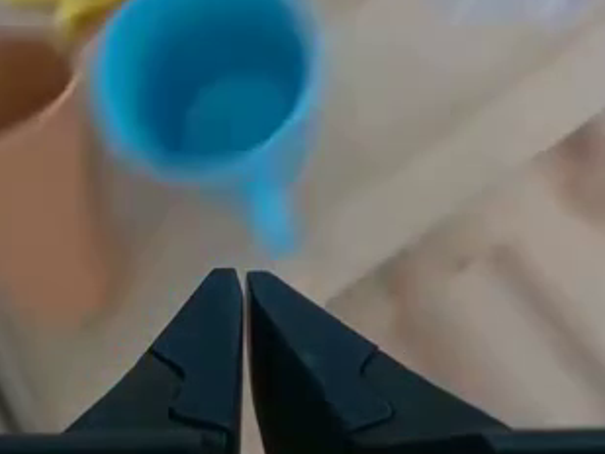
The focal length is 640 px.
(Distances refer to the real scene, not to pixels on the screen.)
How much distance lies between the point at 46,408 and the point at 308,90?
0.21 metres

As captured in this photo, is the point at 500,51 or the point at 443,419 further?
the point at 500,51

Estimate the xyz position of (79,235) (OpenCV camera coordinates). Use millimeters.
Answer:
(-96, 4, 264)

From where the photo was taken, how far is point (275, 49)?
0.946ft

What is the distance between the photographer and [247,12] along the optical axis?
0.27 metres

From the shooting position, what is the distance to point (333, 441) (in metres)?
0.07

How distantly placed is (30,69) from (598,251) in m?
0.38

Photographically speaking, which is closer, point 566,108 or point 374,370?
point 374,370

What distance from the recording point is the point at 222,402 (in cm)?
6.4

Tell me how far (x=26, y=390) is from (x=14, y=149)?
166 millimetres

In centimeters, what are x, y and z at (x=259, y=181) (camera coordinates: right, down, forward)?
(-1.7, -1.8, 24.5)

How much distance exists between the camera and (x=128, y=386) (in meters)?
0.07

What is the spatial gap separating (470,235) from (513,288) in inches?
1.72

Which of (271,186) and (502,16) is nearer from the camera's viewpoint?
(271,186)

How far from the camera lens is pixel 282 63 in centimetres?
29.5

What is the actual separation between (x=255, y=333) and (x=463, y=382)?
0.38 m

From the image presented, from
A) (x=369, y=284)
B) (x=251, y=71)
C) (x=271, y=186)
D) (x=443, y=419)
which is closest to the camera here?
(x=443, y=419)

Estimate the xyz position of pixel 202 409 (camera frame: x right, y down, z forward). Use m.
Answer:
(-0.010, 0.018, 0.062)

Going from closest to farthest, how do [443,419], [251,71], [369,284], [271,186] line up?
[443,419], [271,186], [251,71], [369,284]

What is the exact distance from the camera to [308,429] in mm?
76

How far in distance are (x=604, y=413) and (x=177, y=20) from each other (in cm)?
35.8

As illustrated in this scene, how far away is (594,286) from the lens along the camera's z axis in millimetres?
453

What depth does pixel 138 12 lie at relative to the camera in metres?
0.25
